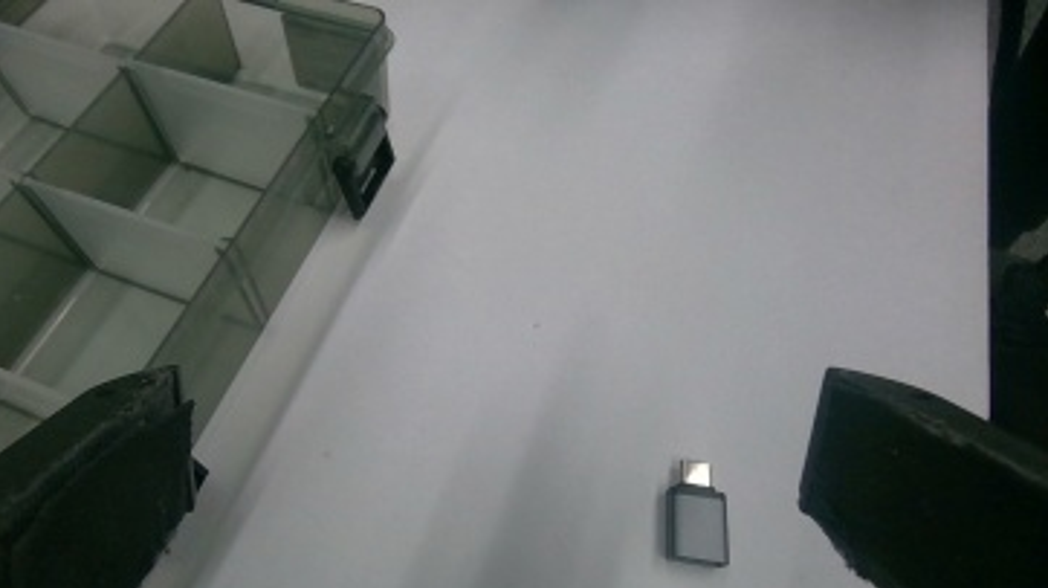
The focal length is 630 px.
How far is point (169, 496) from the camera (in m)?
0.078
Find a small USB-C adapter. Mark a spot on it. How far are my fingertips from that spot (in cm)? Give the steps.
Where the fingertips would meet: at (493, 389), depth ≈ 11.4 cm
Small USB-C adapter: at (699, 528), depth ≈ 16.2 cm
Ahead = object depth - fingertip depth = 16.2 - 11.4 = 4.8 cm
Right of the fingertips ≈ 5.7 cm
Down from the fingertips ≈ 3.9 cm
Distance = √(ahead² + right² + down²) = √(4.8² + 5.7² + 3.9²) = 8.4 cm
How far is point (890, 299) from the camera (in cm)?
20.0
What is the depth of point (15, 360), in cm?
18.2
